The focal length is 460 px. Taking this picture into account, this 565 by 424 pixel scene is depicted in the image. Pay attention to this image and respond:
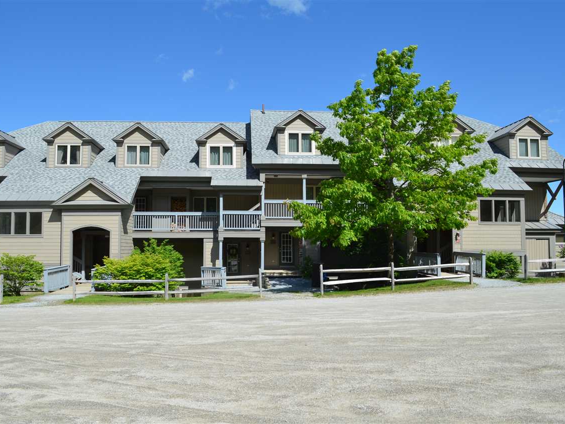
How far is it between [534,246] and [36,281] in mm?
28691

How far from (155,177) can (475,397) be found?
24.5 meters

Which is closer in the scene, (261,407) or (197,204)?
(261,407)

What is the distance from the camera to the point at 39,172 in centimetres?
2846

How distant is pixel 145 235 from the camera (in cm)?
2721

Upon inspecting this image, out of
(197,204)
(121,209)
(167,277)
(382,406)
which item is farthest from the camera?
(197,204)

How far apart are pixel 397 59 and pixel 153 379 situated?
18670 mm

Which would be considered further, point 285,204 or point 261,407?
point 285,204

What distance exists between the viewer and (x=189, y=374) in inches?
311

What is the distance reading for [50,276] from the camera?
2297 cm

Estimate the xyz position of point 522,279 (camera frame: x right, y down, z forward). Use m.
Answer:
(10.72, 2.99, 20.75)

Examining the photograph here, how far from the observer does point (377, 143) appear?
20714mm

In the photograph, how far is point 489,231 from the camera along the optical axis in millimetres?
26828

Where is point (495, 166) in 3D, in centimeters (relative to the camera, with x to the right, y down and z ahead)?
(990, -209, 2159)

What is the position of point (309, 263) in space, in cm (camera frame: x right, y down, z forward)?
(155, 302, 2718)

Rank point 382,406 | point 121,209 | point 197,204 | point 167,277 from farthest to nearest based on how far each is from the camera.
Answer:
point 197,204, point 121,209, point 167,277, point 382,406

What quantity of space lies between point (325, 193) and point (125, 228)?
12314mm

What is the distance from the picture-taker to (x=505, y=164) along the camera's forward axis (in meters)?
29.1

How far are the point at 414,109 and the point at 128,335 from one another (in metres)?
15.7

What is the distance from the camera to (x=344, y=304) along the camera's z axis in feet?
53.3

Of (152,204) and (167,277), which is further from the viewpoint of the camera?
(152,204)

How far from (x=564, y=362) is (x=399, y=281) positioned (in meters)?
12.9

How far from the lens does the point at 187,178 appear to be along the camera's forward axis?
93.9 feet
